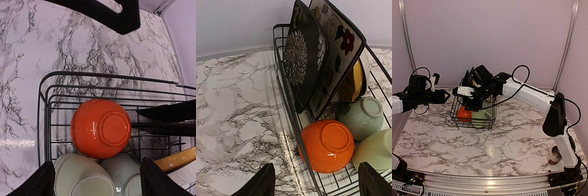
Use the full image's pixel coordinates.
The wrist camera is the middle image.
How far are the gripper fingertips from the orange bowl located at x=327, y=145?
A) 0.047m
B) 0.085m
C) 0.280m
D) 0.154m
D) 0.154m
